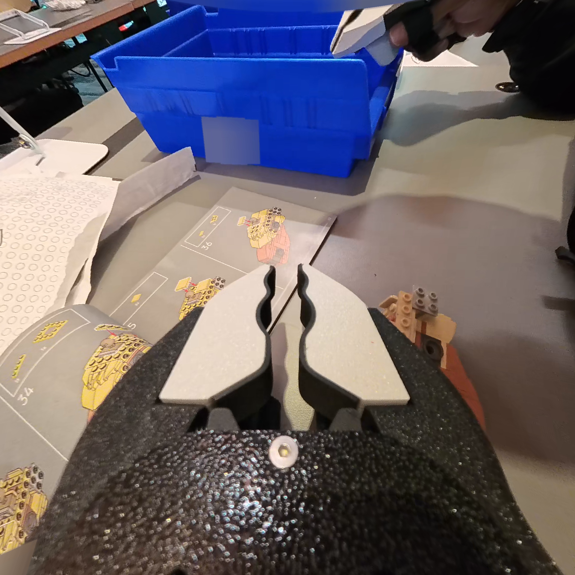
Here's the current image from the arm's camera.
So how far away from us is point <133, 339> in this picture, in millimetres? That's 157 mm.
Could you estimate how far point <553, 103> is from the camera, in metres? Somewhere near 0.295 m.
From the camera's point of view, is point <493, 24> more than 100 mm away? Yes
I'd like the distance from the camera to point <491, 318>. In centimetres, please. Somewhere near 17.0 cm.
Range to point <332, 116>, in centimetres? The camera is 21.1 cm from point <332, 116>.
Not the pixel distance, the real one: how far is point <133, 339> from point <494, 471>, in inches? About 7.0 in apart.
